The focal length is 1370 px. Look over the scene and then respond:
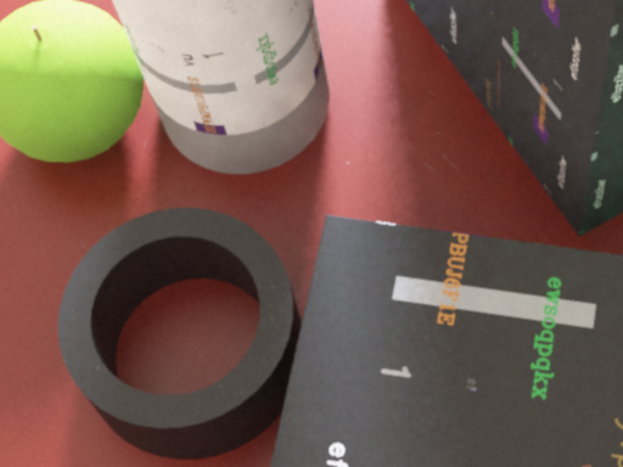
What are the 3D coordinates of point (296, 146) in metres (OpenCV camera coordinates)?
(-0.008, -0.043, 0.687)

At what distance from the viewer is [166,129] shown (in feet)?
2.296

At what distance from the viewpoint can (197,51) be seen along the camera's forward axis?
0.592 metres

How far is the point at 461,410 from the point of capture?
0.565 meters

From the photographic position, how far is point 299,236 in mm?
674

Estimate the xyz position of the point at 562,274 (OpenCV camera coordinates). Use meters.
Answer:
(0.108, 0.017, 0.586)

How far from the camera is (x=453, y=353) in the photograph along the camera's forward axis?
22.68 inches

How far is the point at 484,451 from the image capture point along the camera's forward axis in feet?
1.825

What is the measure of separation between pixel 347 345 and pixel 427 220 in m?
0.111

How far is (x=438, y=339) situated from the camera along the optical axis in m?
0.579

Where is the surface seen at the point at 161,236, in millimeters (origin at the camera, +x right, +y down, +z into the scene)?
(-68, 1, 628)

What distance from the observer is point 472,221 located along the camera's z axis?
66.7 cm

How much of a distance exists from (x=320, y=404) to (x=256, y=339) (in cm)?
4.7

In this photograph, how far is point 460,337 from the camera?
1.899 feet
